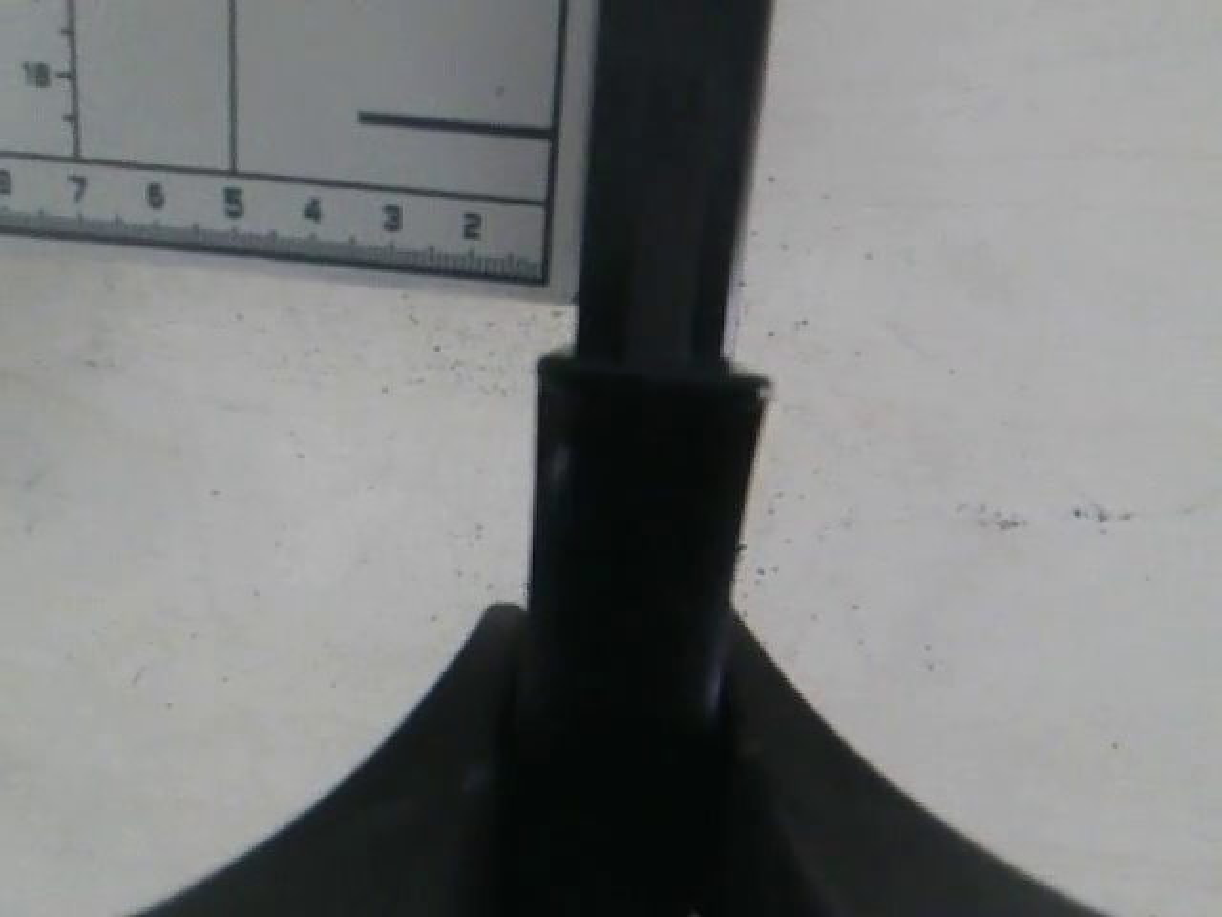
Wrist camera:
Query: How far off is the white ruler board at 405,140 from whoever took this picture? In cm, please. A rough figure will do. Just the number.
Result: 11
